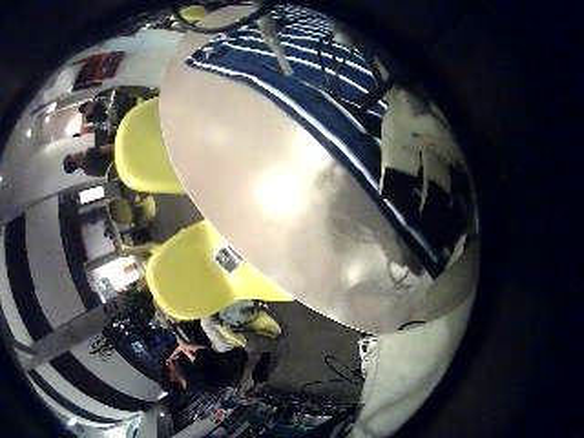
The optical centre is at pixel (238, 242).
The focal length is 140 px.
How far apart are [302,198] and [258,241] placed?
7.9cm

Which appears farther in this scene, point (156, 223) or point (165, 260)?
point (156, 223)

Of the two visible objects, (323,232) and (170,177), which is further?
(170,177)

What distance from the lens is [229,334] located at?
108.1 cm

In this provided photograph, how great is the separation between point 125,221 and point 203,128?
2329 mm

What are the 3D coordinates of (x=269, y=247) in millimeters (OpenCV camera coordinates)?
(41, 6, 173)

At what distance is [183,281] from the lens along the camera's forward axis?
66.0 cm

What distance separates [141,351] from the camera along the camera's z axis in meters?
3.89

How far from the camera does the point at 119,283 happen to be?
474.4 cm

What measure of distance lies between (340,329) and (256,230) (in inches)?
55.75

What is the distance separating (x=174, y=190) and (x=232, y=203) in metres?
0.30

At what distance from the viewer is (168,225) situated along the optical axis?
212.9 centimetres

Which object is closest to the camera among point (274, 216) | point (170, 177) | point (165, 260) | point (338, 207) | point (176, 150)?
point (338, 207)

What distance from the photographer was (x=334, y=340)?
3.165ft

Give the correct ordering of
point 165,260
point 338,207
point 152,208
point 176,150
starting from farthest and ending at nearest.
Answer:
point 152,208 > point 165,260 > point 176,150 > point 338,207

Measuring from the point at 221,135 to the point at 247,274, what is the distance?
0.61 meters

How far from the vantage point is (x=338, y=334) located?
3.056 feet

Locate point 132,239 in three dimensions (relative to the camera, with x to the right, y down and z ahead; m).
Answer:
(-2.438, -0.068, 2.674)

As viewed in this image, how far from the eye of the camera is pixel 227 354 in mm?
951

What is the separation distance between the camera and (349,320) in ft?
0.42

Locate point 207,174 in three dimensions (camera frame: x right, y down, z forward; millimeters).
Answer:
(-47, -107, 196)

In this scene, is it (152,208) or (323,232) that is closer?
(323,232)

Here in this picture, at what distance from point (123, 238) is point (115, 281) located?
14.389ft
